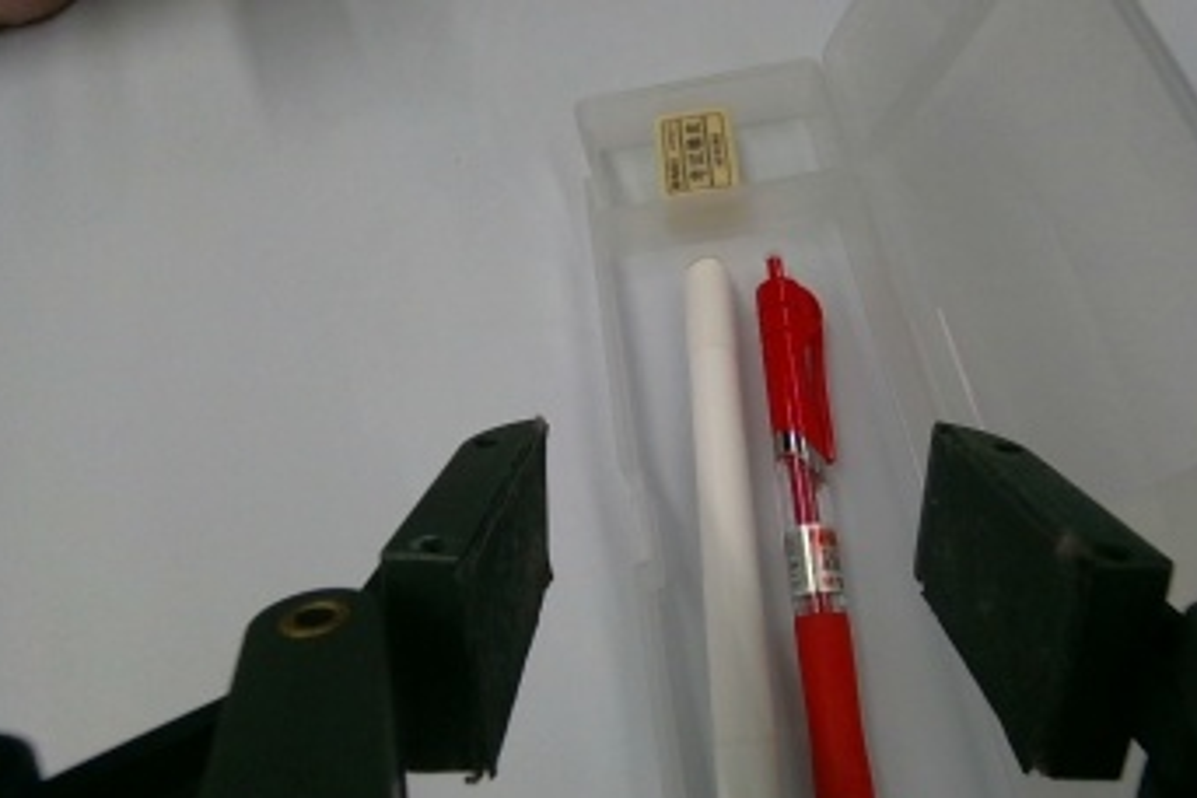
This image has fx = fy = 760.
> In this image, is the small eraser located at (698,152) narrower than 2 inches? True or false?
true
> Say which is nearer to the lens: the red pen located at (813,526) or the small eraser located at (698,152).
red pen
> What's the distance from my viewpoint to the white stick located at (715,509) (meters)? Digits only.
0.181
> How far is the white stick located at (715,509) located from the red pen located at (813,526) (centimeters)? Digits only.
2.4
